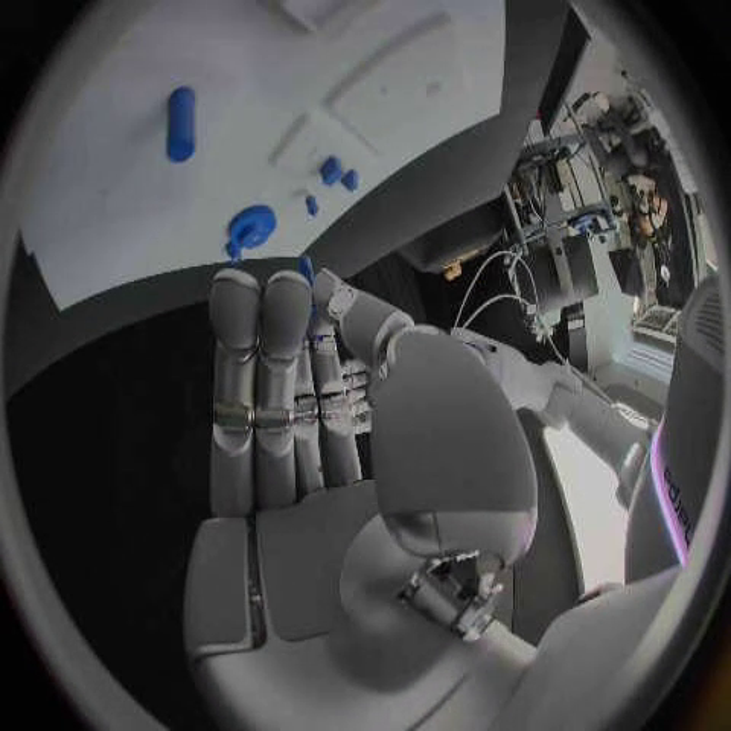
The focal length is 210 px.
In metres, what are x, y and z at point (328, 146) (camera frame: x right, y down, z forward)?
(-0.032, -0.176, 0.162)

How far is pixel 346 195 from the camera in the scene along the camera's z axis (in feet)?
0.878

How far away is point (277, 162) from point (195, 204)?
0.086 meters

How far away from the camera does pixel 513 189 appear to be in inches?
41.18

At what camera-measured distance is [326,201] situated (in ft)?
0.853

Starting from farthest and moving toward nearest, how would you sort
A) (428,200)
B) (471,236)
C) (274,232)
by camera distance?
(471,236) > (428,200) > (274,232)

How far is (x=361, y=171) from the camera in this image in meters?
0.223

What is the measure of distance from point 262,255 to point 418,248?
1340 mm

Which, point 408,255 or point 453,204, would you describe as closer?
point 453,204

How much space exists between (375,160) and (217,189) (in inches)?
7.27

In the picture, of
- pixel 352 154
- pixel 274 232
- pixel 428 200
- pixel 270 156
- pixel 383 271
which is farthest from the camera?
pixel 383 271

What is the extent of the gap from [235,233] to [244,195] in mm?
51

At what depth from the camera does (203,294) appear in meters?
0.310

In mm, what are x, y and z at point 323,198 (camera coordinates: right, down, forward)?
(-51, -185, 248)

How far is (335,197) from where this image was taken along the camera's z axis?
259 mm

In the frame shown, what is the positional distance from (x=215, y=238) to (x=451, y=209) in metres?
0.569

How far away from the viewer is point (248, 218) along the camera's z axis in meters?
0.198

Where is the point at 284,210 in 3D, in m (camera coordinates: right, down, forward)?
(-0.100, -0.163, 0.232)

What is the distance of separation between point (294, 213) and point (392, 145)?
0.148 meters

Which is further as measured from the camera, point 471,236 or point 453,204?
point 471,236

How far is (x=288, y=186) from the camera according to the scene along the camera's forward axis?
7.59 inches

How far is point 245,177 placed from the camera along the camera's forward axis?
14.7 centimetres

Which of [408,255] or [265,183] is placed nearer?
[265,183]
